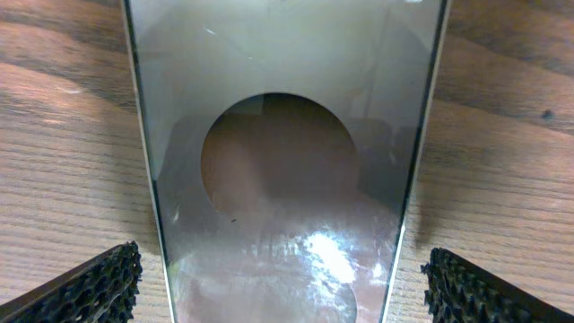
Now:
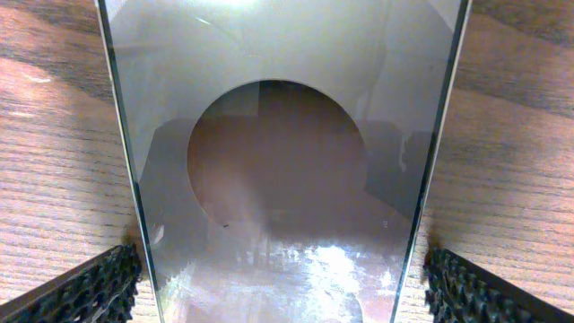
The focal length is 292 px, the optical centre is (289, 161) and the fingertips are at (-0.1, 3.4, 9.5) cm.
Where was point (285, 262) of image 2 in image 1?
[286, 254]
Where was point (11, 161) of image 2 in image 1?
[41, 163]
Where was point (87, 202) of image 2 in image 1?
[108, 200]
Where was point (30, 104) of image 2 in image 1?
[62, 112]
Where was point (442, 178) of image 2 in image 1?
[427, 180]
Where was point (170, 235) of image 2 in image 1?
[183, 230]
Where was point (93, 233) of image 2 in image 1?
[112, 229]
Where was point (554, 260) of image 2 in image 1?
[531, 254]
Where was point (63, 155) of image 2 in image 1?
[88, 158]
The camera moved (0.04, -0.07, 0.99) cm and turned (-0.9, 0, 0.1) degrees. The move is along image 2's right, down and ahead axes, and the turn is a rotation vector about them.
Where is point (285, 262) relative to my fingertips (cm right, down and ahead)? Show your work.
Same point in image 1: (286, 254)
Lens distortion: small
Without the rotation = (286, 254) rotated by (0.9, 0, -0.1) degrees = (286, 249)
Disparity in y = 249 - 262 = -13 px
Pixels from centre = 249 - 161 = 88 px
Depth = (focal length · move down - pixels from centre · move ahead) / disparity = (292 · (-0.07) - 88 · 0.99) / (-13) = (-20.44 - 87.12) / (-13) = -107.56 / (-13) = 8.3 cm
Right of the camera = (x - centre x) · depth / focal length = (285 - 289) · 8.3 / 292 = -0.1 cm
Down from the camera = (y - centre y) · depth / focal length = (262 - 161) · 8.3 / 292 = 2.9 cm
Offset = (right, down, depth) - fingertips = (-0.1, 2.9, 8.3) - (-0.1, 3.4, 9.5) = (0.0, -0.5, -1.2) cm
Is that point where the fingertips would close? yes
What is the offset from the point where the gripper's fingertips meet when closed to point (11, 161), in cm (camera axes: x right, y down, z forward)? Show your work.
Same point in image 1: (41, 163)
Lens distortion: small
Without the rotation = (41, 163) rotated by (0.9, 0, -0.1) degrees = (41, 159)
Disparity in x = 41 - 11 = 30 px
Pixels from centre = 41 - 289 = -248 px
Depth = (focal length · move right - pixels from centre · move ahead) / disparity = (292 · 0.04 - (-248) · 0.99) / 30 = (11.68 - (-245.52)) / 30 = 257.2 / 30 = 8.6 cm
Right of the camera = (x - centre x) · depth / focal length = (11 - 289) · 8.6 / 292 = -8.2 cm
Down from the camera = (y - centre y) · depth / focal length = (161 - 161) · 8.6 / 292 = 0.0 cm
Offset = (right, down, depth) - fingertips = (-8.2, 0.0, 8.6) - (-0.1, 3.4, 9.5) = (-8.1, -3.4, -0.9) cm
Is that point where the fingertips would close? no
